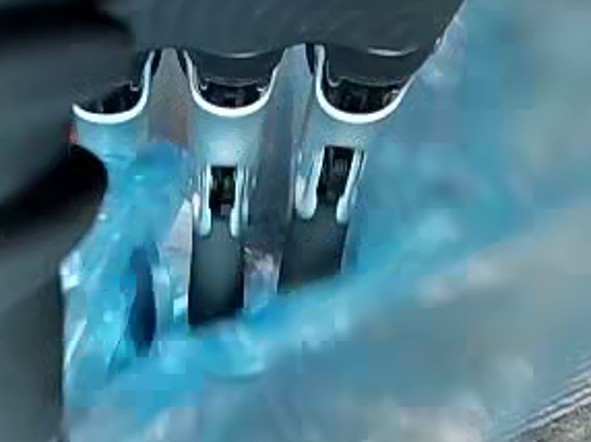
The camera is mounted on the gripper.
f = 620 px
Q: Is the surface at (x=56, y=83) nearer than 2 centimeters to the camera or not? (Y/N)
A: N
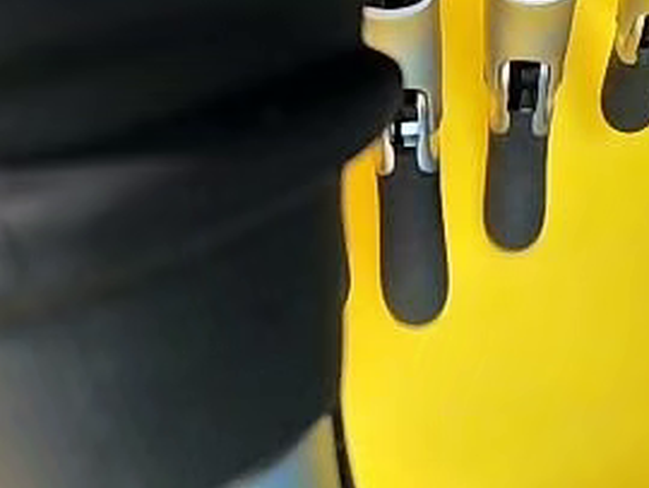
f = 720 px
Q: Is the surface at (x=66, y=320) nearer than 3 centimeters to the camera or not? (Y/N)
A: N
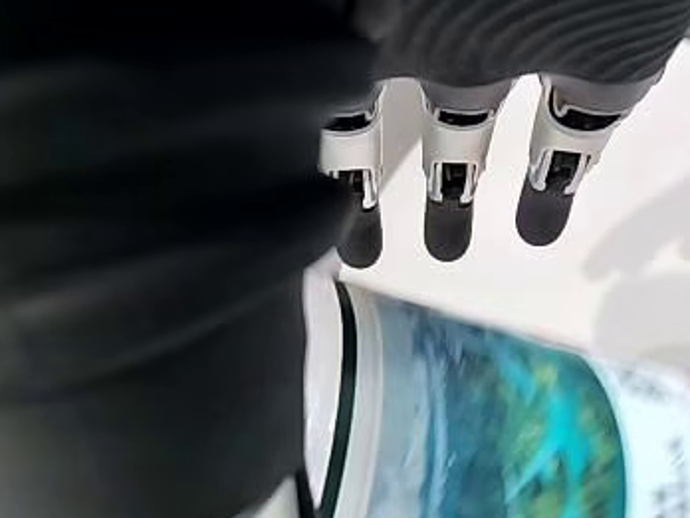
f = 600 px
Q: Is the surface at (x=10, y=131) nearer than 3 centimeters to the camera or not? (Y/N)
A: N
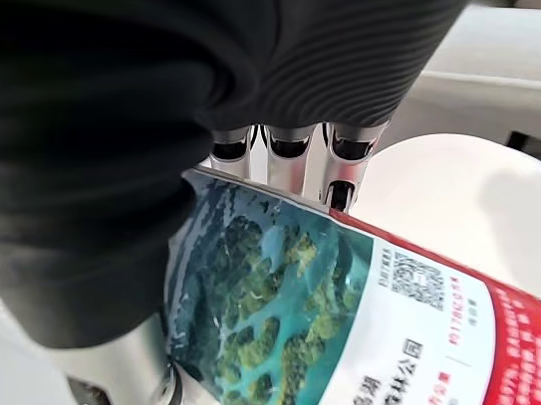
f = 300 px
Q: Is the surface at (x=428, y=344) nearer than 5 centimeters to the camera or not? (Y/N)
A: N
